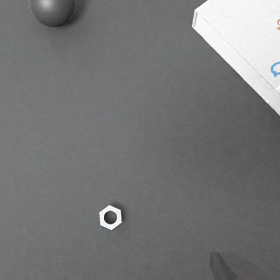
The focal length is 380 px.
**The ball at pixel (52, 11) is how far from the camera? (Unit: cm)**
Around 31.9 centimeters

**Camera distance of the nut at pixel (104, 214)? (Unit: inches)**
Around 11.5 inches

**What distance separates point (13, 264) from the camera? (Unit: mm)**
Around 293 millimeters

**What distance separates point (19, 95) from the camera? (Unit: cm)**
Around 33.2 centimeters

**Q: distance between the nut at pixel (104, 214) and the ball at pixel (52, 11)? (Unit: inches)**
Around 6.7 inches

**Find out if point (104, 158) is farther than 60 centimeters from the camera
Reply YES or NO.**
NO

